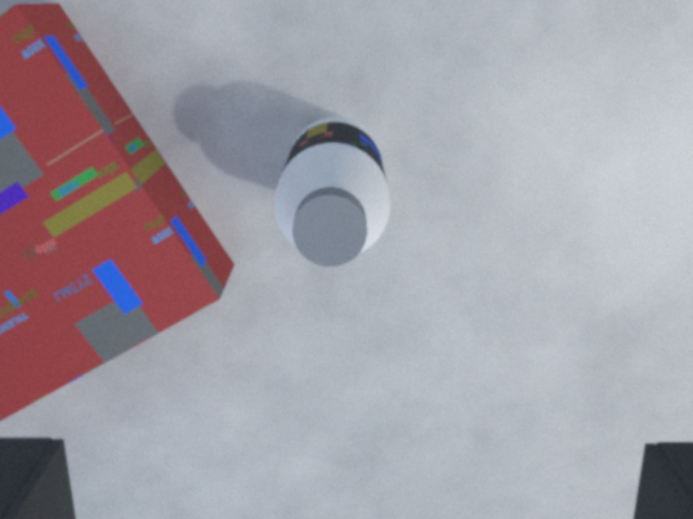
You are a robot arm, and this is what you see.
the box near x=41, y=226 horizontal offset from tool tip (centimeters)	left by 15.6
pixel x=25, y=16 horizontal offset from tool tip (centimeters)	left by 15.1
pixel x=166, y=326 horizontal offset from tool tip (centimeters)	left by 9.6
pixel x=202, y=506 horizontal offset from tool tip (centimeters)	left by 9.6
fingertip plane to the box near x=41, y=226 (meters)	0.260
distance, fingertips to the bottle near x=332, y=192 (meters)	0.196
